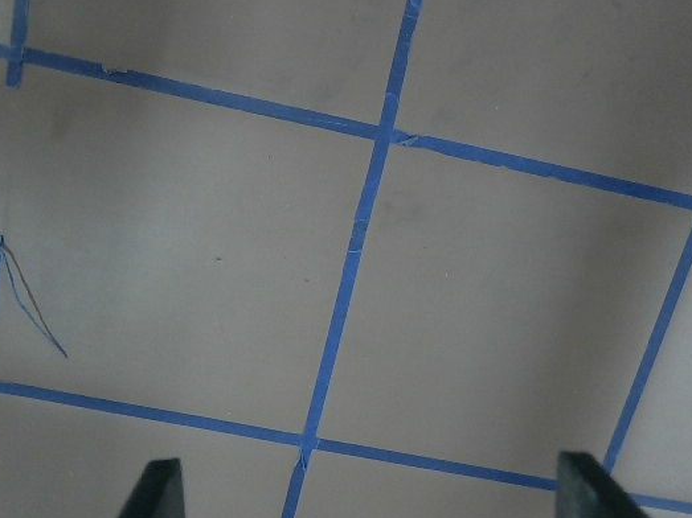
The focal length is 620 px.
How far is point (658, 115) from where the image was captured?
0.428 m

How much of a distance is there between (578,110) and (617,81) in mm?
31

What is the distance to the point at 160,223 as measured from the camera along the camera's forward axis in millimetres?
422

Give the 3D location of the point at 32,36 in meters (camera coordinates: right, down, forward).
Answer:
(-0.201, -0.143, 0.384)

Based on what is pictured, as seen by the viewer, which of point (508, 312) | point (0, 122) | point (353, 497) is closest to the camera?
point (0, 122)

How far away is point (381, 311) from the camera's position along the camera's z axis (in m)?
0.452

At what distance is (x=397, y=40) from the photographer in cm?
40.2

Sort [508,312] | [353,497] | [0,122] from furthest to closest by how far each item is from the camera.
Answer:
[353,497], [508,312], [0,122]

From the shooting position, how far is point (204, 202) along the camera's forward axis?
421 mm

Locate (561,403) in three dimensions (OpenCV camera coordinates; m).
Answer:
(0.165, 0.111, 0.482)

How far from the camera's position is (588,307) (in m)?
0.463

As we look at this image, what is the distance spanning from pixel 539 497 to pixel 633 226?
8.96 inches

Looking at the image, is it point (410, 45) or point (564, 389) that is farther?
point (564, 389)

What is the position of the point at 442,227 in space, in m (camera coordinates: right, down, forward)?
(0.068, -0.022, 0.438)

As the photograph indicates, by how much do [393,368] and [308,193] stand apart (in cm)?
14.7

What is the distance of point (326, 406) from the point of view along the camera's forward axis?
46.9 cm

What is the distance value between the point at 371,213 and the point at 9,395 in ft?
0.980

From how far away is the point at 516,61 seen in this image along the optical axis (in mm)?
412

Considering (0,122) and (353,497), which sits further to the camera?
(353,497)

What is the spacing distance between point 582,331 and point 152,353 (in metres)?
0.319

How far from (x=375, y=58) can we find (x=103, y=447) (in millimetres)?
348

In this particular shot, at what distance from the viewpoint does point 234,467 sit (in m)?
0.477

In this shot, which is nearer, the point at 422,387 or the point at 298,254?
the point at 298,254
